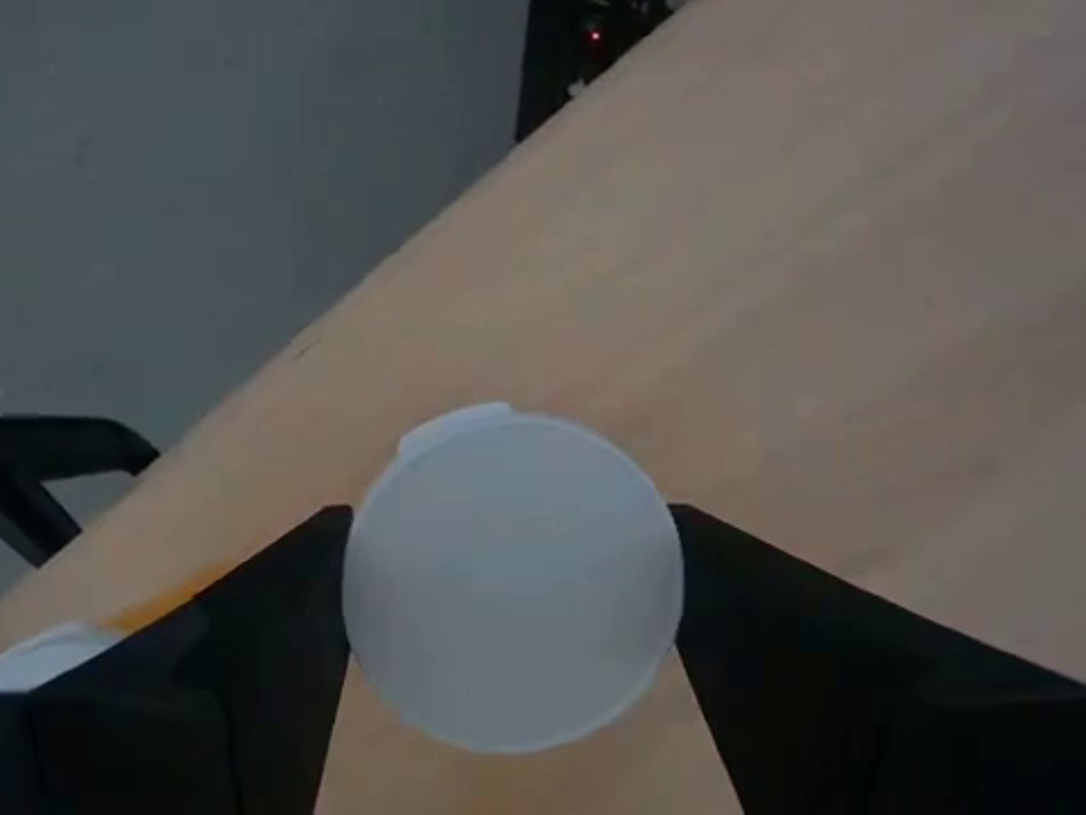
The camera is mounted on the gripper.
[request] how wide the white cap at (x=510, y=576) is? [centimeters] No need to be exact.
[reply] It measures about 4 cm.
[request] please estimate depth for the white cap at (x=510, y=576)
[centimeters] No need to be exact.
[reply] 10 cm.
